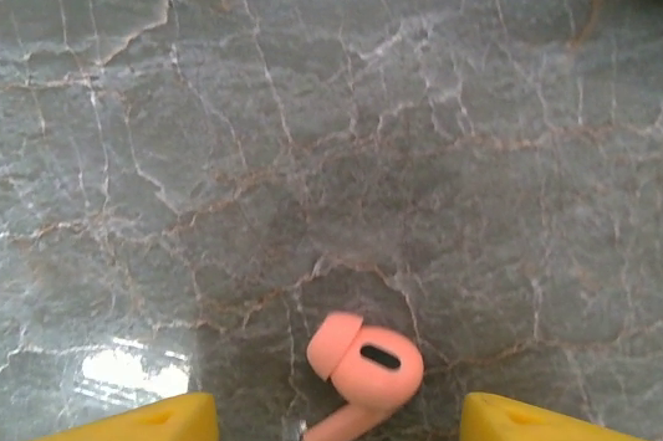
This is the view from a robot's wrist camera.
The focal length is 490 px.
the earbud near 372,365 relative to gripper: 0.6 centimetres right; 1.3 centimetres up; 0.1 centimetres back
